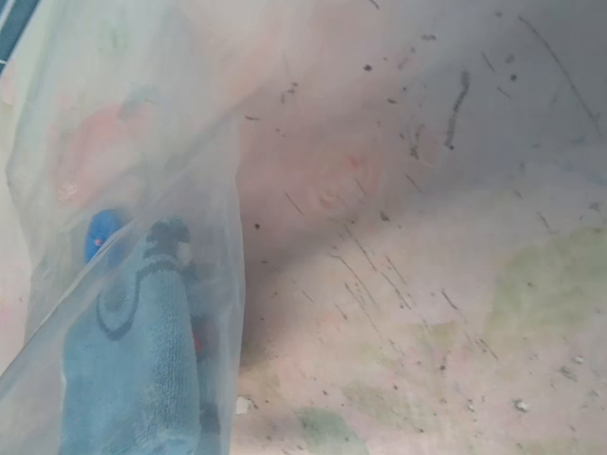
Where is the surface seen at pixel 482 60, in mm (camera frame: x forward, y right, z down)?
(183, 68, -61)

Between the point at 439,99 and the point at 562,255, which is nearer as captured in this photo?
the point at 562,255

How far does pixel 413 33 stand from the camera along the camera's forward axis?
0.196 meters

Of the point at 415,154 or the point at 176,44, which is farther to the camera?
the point at 176,44

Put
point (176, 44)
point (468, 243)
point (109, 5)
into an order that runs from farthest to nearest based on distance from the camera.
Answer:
1. point (109, 5)
2. point (176, 44)
3. point (468, 243)

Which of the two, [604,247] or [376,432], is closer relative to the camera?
[604,247]

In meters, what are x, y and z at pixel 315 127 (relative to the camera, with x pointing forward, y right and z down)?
(0.219, 0.004, -0.048)

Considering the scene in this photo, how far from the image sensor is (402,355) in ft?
0.640

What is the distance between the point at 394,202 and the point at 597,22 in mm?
85

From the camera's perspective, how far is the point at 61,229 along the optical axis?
36.5cm

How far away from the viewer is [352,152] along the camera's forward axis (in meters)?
0.209

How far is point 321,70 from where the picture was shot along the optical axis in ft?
0.716

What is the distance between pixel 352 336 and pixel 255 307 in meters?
0.059

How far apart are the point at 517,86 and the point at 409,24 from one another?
52 mm

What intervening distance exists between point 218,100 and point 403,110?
116 mm

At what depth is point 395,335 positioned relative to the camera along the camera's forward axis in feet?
0.646

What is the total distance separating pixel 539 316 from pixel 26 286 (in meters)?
0.474

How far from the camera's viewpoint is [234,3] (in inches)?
9.79

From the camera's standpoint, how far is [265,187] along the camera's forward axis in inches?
9.26

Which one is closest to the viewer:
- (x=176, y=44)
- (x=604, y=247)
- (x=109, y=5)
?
(x=604, y=247)

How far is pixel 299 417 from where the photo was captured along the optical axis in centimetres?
22.2

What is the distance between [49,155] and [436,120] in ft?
1.214

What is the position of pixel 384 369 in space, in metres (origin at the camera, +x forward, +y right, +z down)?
(0.199, 0.036, 0.063)
